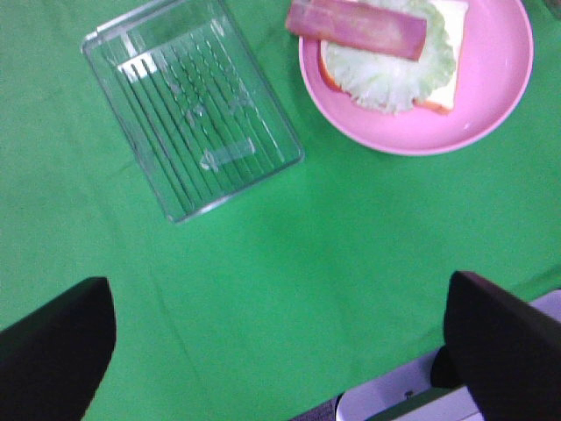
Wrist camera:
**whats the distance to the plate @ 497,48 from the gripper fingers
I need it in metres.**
0.399

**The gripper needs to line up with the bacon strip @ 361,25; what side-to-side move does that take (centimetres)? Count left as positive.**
-8.1

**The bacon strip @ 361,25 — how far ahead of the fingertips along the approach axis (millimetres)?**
325

